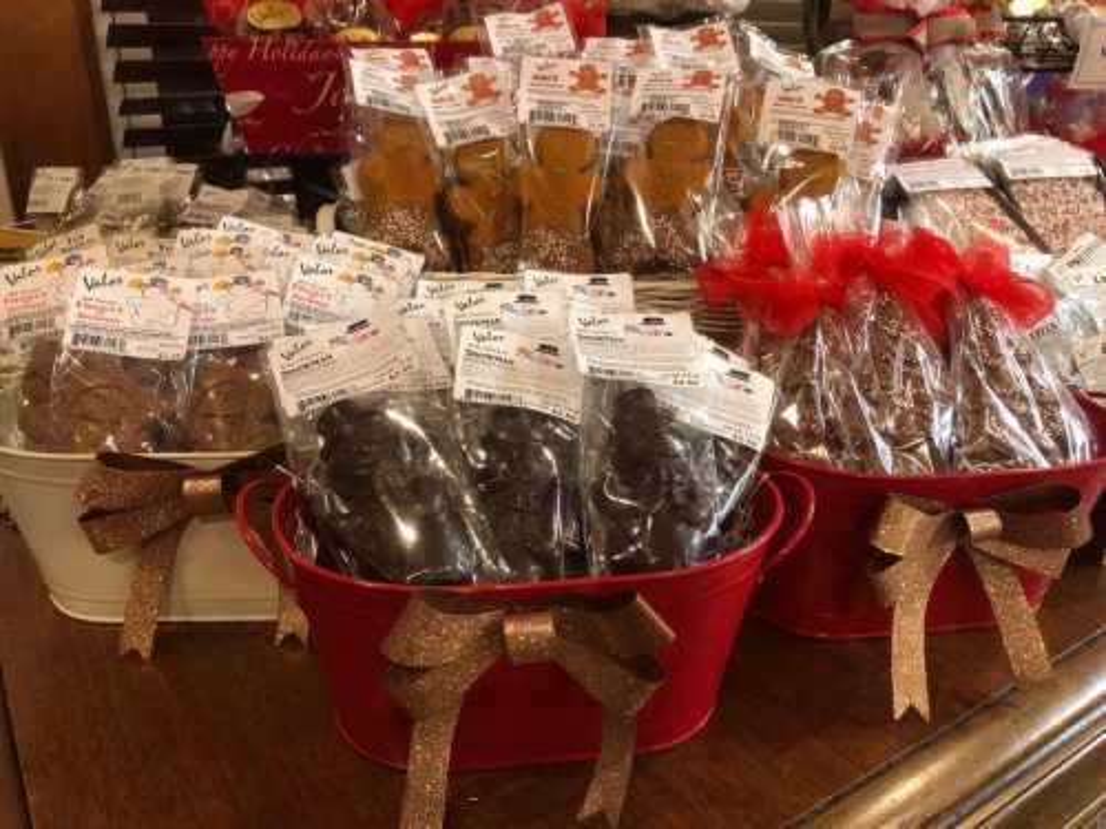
Looking through the camera, the red mesh bow located at (919, 275) is about 100.2 centimetres away.
The camera depth at the plastic wrapped package located at (905, 352) is 100.3 centimetres.
In camera coordinates, the gingerbread man cookie located at (403, 189) has a depth of 116.7 centimetres.
Relative to the camera, the small red bucket located at (534, 690) sits at a depth of 85.0 centimetres.
From where the picture was taken, the packaged candy bag located at (379, 460) is about 85.5 centimetres away.
The distance between the lens and the burlap glitter bow located at (994, 560) is 92.9 centimetres.
